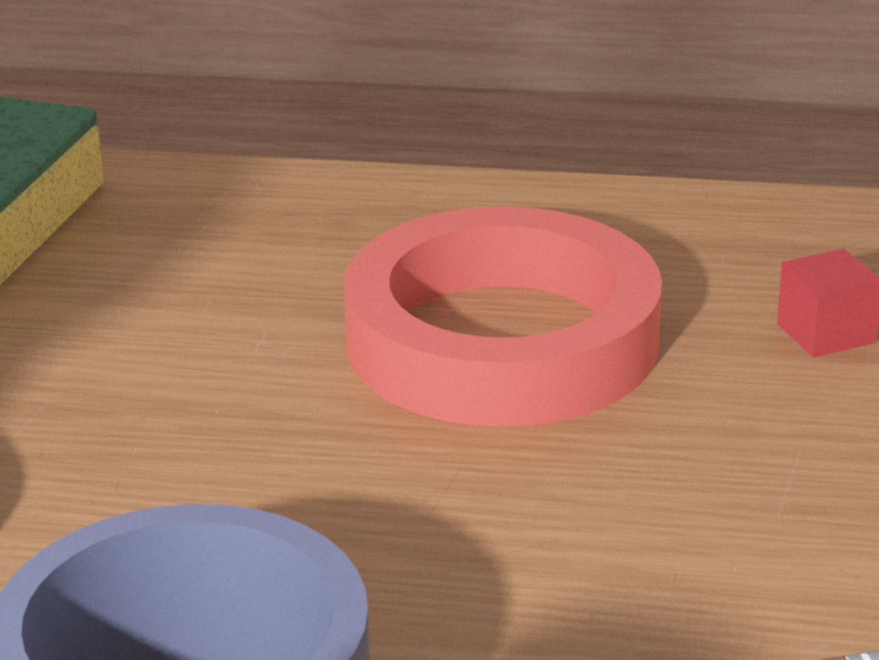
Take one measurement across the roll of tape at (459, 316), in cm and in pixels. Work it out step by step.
Physical size ≈ 10.3 cm
Edges: (345, 316), (659, 316)
Apparent size = 659 - 345 = 314 px
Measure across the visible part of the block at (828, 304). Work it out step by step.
Physical size ≈ 3.4 cm
Edges: (817, 253), (839, 351)
Apparent size = sqrt((839 - 817)^2 + (351 - 253)^2) = 100 px
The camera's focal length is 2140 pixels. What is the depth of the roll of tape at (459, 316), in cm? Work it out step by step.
Depth = focal length * physical size / apparent size = 2140 * 10.3 / 314 = 70.2 cm
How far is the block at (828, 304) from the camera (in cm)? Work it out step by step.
Depth = focal length * physical size / apparent size = 2140 * 3.4 / 100 = 72.8 cm
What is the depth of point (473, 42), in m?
3.114
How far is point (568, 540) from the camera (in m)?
0.631
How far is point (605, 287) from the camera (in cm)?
73.4
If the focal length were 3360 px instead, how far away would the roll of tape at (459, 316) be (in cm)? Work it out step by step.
Depth = focal length * physical size / apparent size = 3360 * 10.3 / 314 = 110.2 cm
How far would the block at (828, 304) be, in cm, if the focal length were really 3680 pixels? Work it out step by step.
Depth = focal length * physical size / apparent size = 3680 * 3.4 / 100 = 125.1 cm
